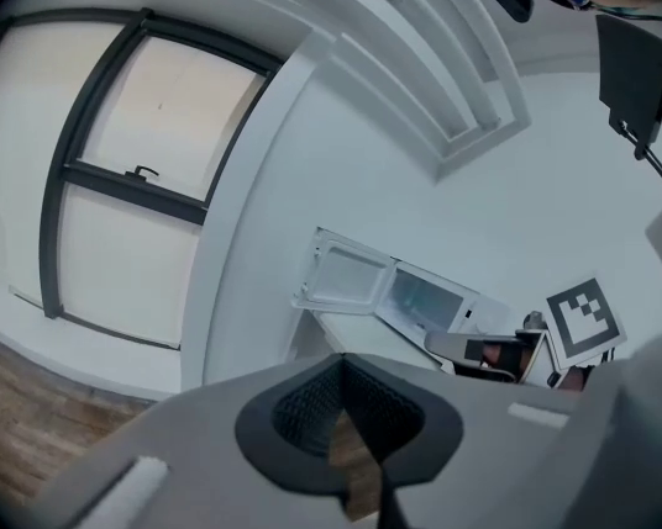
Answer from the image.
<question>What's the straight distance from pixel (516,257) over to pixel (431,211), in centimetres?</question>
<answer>55.1cm</answer>
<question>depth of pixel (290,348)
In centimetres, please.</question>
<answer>83.9cm</answer>
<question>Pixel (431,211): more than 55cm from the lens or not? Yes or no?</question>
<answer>yes</answer>
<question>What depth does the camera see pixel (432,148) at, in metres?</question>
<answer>0.955m</answer>
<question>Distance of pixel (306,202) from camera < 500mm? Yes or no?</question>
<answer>no</answer>
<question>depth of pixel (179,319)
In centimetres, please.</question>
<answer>83.0cm</answer>
